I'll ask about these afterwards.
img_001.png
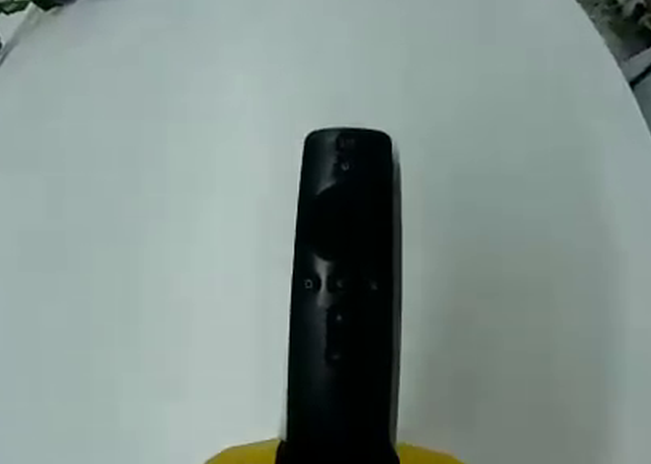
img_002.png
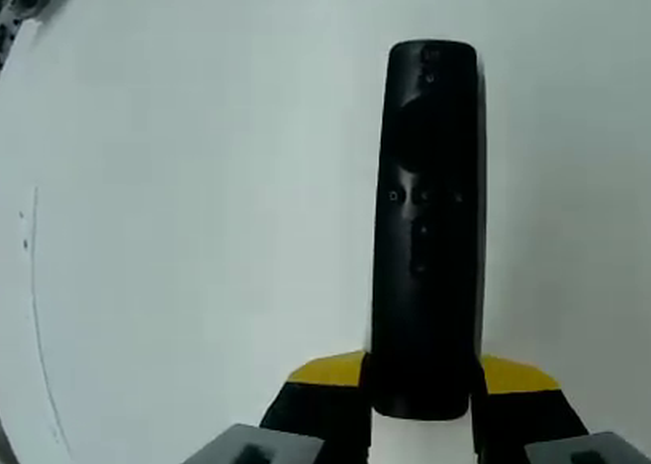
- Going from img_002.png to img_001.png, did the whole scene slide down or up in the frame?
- down
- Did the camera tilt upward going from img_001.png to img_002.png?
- no
